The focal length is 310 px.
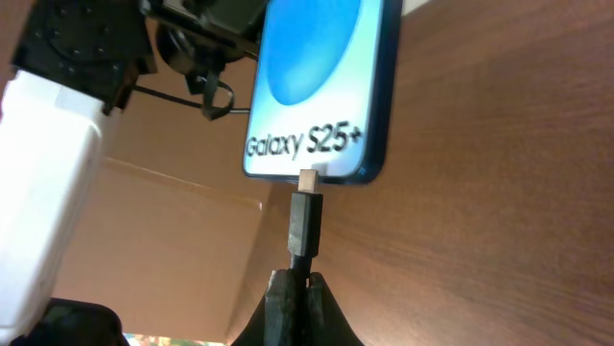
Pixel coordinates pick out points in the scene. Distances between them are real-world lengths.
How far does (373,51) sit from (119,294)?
909 millimetres

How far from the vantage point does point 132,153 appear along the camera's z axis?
76.8 centimetres

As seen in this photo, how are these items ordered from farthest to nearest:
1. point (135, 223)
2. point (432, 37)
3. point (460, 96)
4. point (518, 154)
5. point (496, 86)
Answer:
1. point (135, 223)
2. point (432, 37)
3. point (460, 96)
4. point (496, 86)
5. point (518, 154)

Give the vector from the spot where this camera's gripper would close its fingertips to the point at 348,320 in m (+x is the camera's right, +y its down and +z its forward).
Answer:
(0.064, 0.178, 0.351)

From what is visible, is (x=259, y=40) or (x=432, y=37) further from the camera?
(x=432, y=37)

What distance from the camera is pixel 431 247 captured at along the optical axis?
363mm

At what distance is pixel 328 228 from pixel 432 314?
0.861ft

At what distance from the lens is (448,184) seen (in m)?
0.371

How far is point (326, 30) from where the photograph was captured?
4.22 inches

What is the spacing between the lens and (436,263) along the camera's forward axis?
1.150 ft

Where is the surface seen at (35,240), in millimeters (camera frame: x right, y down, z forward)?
(-175, 45, 202)

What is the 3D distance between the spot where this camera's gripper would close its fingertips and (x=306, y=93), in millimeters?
65

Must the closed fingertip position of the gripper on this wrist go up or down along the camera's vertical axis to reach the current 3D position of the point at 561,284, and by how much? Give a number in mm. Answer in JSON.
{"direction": "down", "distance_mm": 54}

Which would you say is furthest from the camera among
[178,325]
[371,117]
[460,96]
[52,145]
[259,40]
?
[178,325]

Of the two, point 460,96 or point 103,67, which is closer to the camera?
point 103,67

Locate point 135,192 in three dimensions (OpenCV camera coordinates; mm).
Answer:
(-422, 52, 775)

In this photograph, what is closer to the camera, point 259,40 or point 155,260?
point 259,40

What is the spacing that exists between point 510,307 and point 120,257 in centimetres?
81.9

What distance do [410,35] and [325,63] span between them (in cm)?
51.1

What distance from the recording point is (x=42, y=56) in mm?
189

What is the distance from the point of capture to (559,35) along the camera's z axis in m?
0.308

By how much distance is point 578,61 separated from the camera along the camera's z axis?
0.286 meters

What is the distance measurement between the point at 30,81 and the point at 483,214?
1.277 ft

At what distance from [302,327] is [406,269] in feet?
1.127

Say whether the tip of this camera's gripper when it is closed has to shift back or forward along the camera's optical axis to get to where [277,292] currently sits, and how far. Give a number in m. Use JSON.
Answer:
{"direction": "back", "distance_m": 0.019}

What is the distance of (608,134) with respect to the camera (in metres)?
0.249

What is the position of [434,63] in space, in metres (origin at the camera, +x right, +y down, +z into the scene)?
(0.193, -0.160, 0.460)
